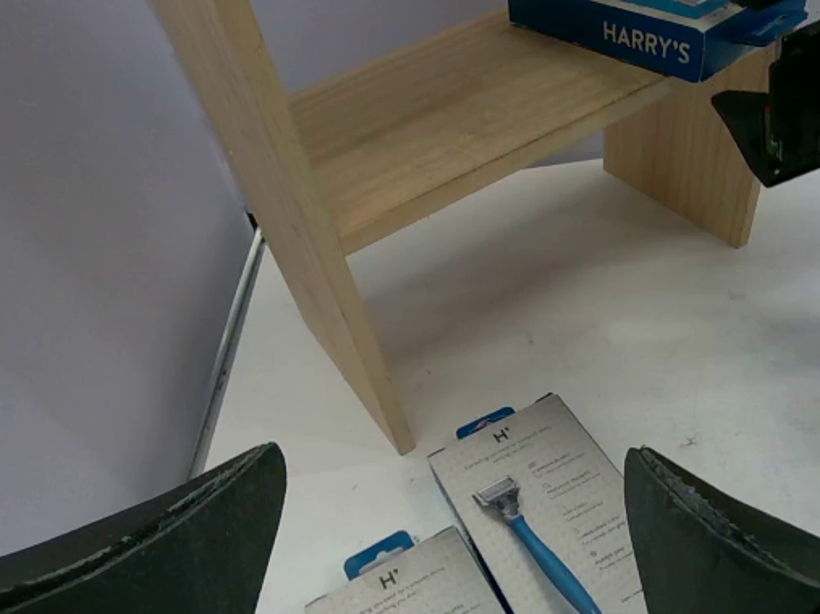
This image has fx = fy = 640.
The gripper needs to line up with the blue box at pixel [688, 34]; what side-to-side move does that take? Give it in millimeters. Tell me briefly.
It's 131 mm right.
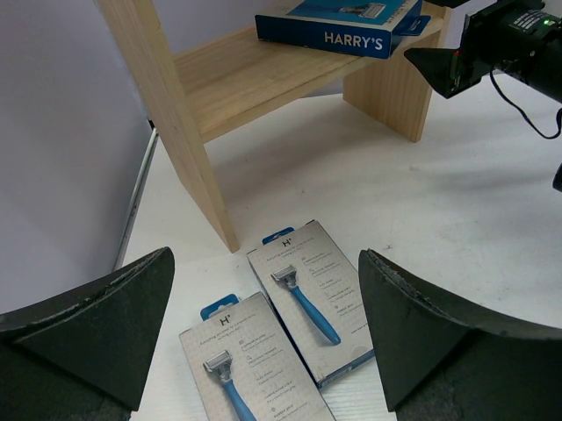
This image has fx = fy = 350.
The gripper needs to line up with the blue box at pixel [348, 26]; what side-to-side move does that take? Give it in millimeters. Tell me briefly.
It's 80 mm right.
